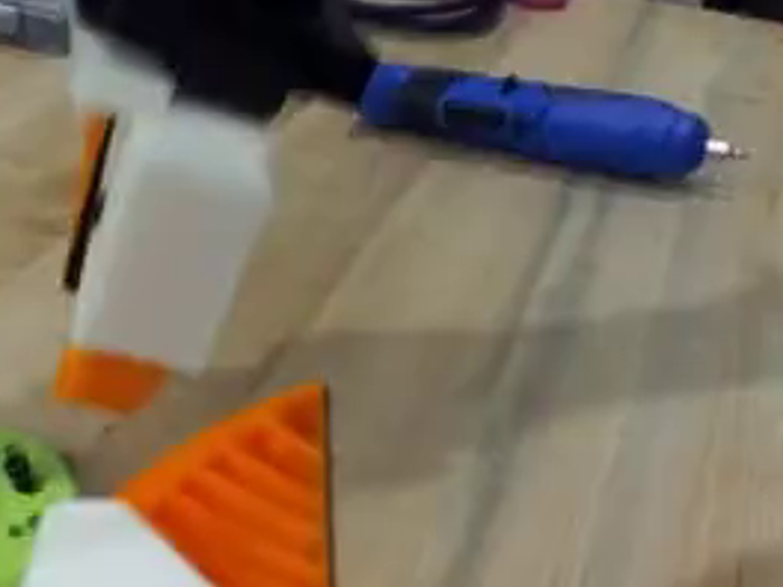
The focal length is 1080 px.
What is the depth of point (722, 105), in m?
0.732
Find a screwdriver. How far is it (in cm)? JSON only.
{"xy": [588, 128], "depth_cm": 60.9}
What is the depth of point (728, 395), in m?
0.474
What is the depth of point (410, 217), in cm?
57.8
